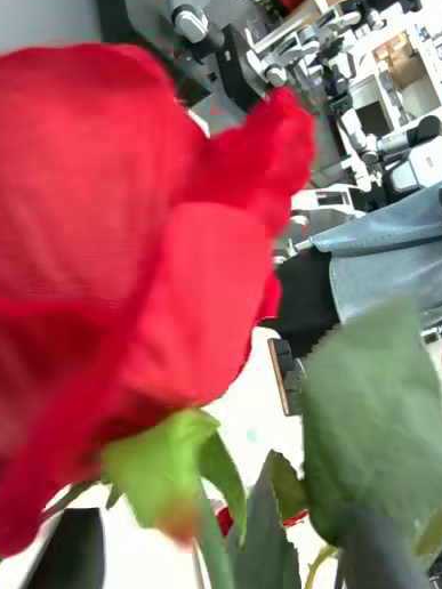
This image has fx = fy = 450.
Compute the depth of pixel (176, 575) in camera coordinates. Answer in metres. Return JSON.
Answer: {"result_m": 0.545}
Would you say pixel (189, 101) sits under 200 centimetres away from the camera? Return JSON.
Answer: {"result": false}
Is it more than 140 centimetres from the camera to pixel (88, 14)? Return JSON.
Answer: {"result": true}
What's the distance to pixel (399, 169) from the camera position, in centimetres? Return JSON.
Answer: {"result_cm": 194.1}
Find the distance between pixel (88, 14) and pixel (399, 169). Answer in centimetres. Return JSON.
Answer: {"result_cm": 168.4}
